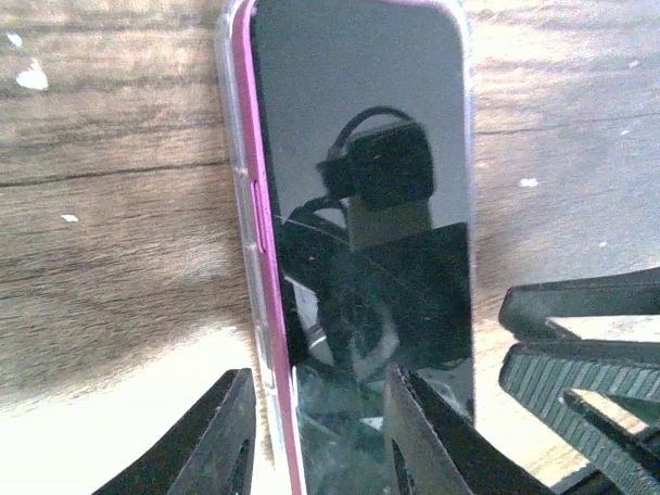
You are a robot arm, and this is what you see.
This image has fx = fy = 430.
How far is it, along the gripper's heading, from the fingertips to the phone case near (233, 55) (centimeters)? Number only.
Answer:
3.9
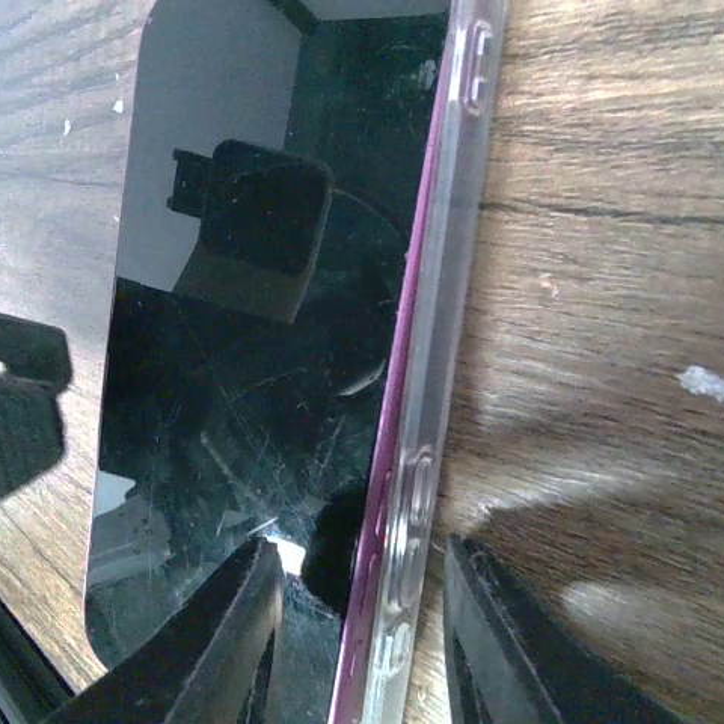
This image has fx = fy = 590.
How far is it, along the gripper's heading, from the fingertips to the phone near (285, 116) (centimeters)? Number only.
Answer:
3.5
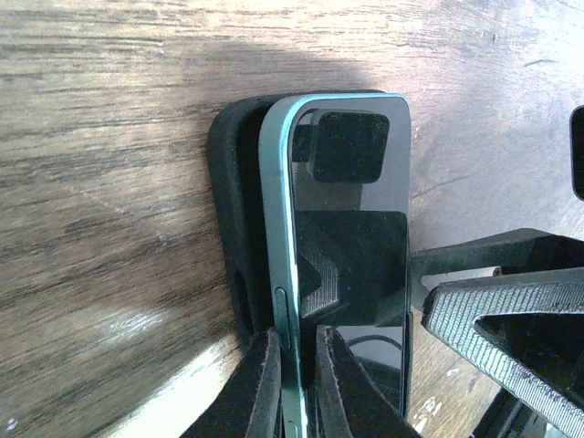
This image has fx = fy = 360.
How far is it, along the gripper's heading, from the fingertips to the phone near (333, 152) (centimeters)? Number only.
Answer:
2.4
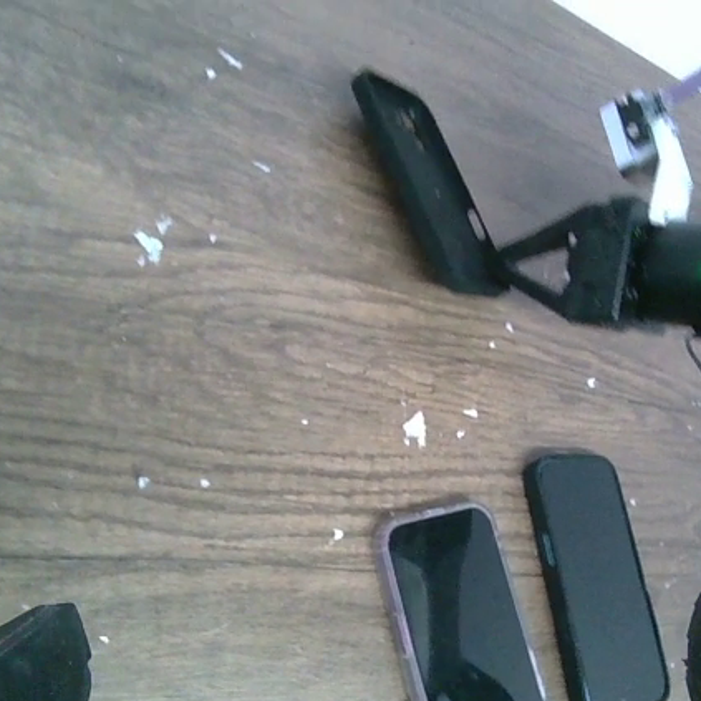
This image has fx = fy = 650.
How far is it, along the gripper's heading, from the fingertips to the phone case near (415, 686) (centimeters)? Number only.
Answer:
14.4
